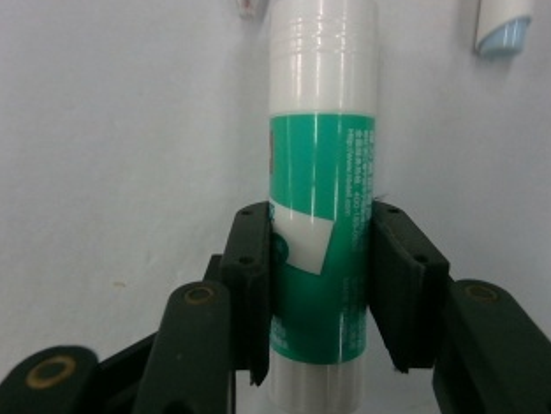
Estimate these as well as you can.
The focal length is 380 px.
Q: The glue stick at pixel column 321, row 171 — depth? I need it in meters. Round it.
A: The depth is 0.08m.
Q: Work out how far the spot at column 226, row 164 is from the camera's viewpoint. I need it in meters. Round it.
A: Roughly 0.11m.
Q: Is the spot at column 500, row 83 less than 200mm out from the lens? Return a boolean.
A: True
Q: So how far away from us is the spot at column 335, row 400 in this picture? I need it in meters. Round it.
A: 0.08m from the camera.
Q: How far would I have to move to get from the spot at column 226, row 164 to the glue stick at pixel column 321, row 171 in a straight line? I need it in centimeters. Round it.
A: The distance is about 4cm.
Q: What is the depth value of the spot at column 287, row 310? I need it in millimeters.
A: About 83mm from the camera.
